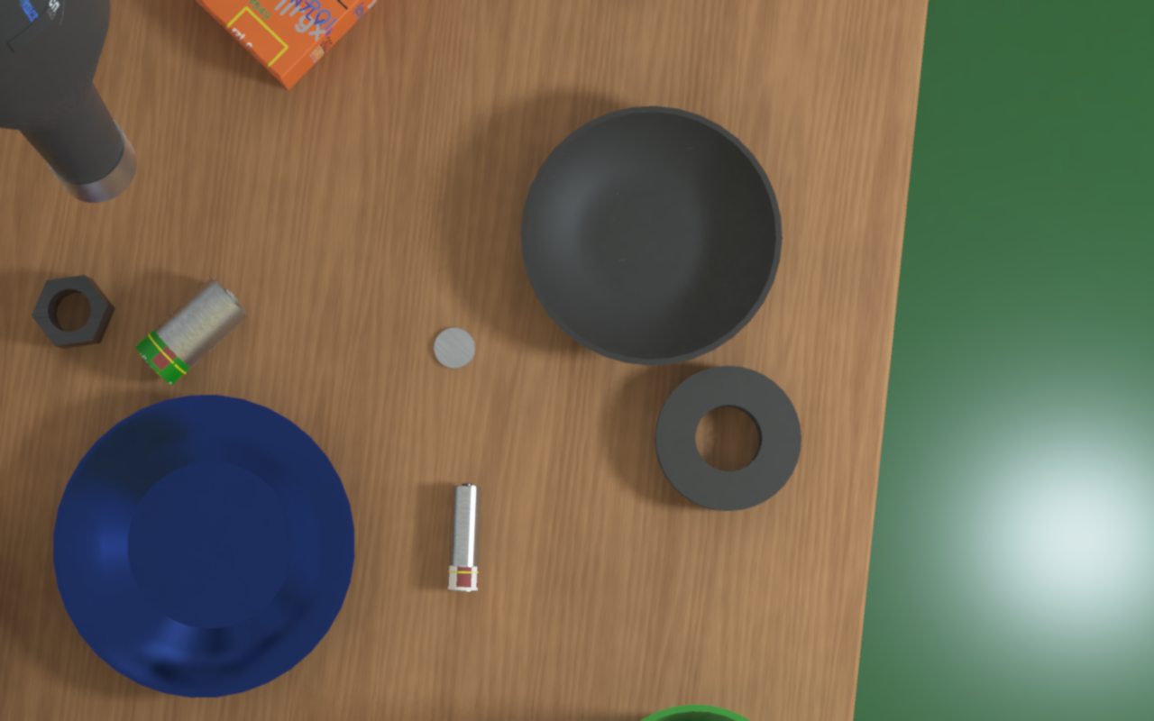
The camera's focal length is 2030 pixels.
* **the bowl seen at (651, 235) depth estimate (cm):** 99.3
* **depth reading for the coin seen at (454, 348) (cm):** 99.0
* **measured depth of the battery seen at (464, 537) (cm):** 97.1
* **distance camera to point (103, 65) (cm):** 100.3
